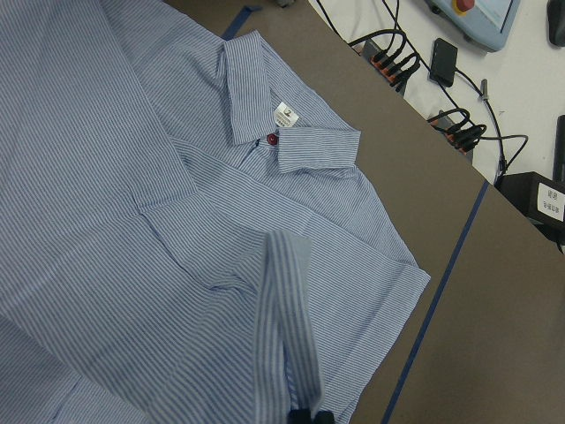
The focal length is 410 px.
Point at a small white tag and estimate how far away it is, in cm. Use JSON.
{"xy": [285, 117], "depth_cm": 44.8}
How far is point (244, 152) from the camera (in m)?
0.42
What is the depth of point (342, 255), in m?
0.47
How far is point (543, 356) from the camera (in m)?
0.64
